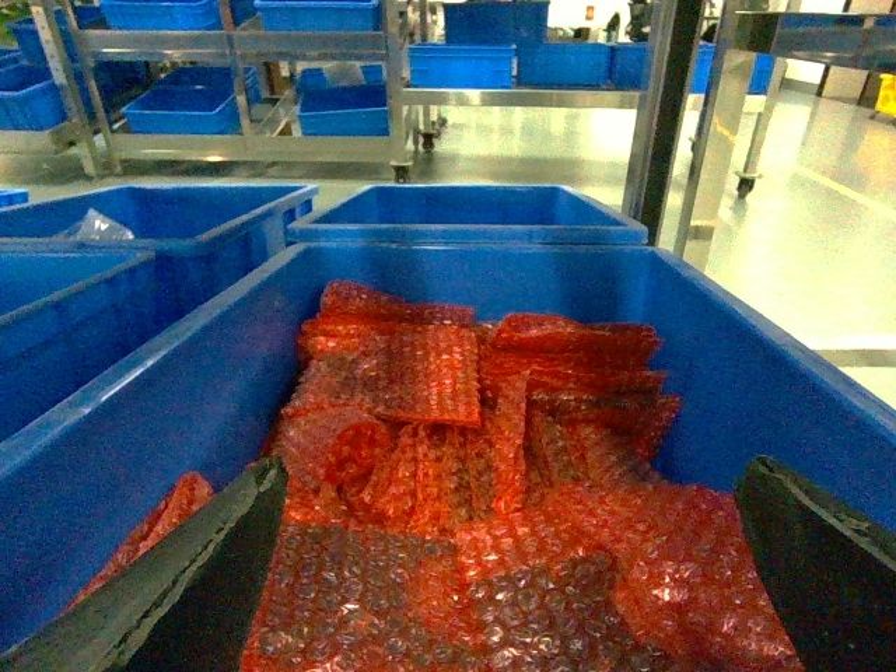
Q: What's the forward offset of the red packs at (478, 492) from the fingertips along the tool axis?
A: Along the gripper's pointing direction, the red packs at (478, 492) lies ahead of the fingertips by 6.2in.
